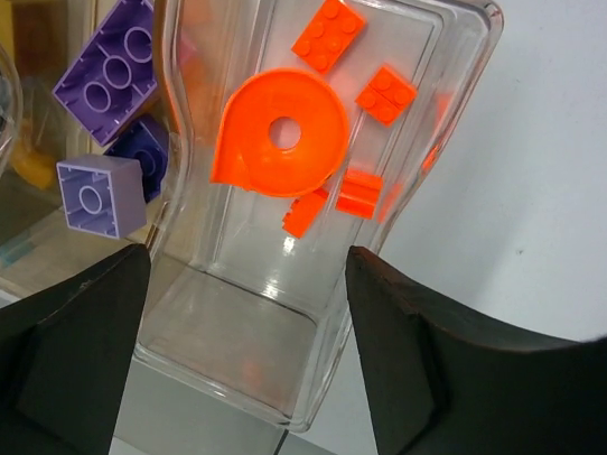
<question>The purple brick @ <106, 84> is fixed in place; which horizontal direction should the round-edged orange lego @ <251, 163> be shifted to reach it? Answer in JSON.</question>
<answer>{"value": "left"}</answer>
<question>Seen from the wrist camera, is moving the purple brick @ <106, 84> toward the small orange plastic brick @ <335, 25> a move to the right or to the left? Answer in JSON.</question>
<answer>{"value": "right"}</answer>
<question>Answer up or down. In the frame, which way is the small orange plastic brick @ <335, 25> from the round-edged orange lego @ <251, 163>? Answer in JSON.</question>
<answer>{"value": "up"}</answer>
<question>Vertical direction only, in the image: which way is the round-edged orange lego @ <251, 163> from the purple brick @ <106, 84>, up or down? Answer in JSON.</question>
<answer>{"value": "down"}</answer>
